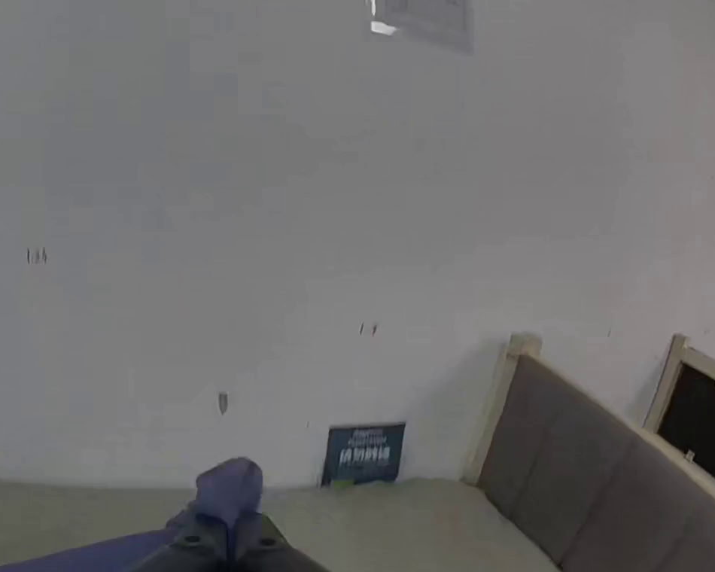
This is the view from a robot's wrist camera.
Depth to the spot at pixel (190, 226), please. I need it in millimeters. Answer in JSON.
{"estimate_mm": 662}

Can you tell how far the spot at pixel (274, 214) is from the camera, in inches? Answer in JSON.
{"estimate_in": 27.9}

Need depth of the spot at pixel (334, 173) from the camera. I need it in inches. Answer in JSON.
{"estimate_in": 28.7}

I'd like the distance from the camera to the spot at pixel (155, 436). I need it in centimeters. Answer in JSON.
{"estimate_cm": 71.8}

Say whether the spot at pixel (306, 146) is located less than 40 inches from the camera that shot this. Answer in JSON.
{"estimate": true}

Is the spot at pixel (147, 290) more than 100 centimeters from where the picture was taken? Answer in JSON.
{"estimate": false}

